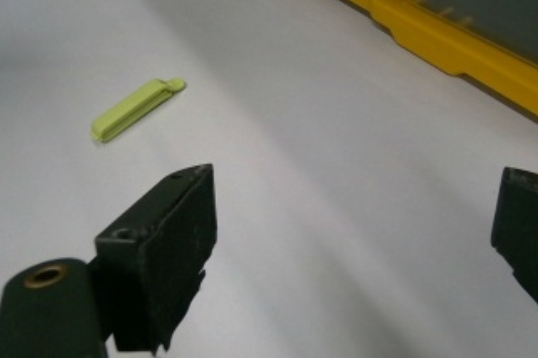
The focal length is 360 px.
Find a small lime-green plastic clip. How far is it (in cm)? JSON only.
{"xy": [114, 121], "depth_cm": 22.7}
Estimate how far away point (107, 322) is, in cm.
6.5
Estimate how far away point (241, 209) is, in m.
0.192
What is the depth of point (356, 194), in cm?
19.0
